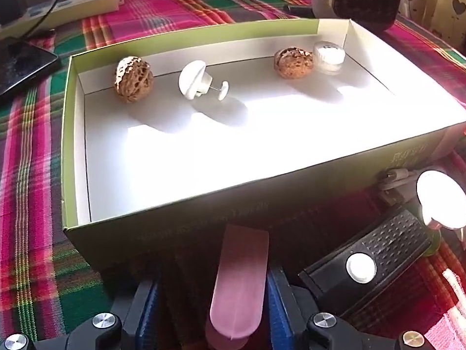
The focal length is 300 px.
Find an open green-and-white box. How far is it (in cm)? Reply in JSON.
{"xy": [164, 218], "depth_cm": 10.7}
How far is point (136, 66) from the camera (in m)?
0.182
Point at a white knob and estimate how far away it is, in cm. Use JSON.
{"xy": [195, 81], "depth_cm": 18.2}
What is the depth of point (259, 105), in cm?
19.5
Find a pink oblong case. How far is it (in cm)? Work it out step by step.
Position in the image: (238, 294)
Opposite edges: (214, 285), (264, 295)
Size in the image = sqrt((264 - 214)**2 + (295 - 285)**2) = 51 px
Actual size ~ 1.8 cm
Distance from the camera = focal length * actual size / size in the image = 300 * 1.8 / 51 = 10.6 cm
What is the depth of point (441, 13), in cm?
59.1
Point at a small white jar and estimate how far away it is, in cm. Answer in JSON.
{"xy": [329, 57], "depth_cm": 21.3}
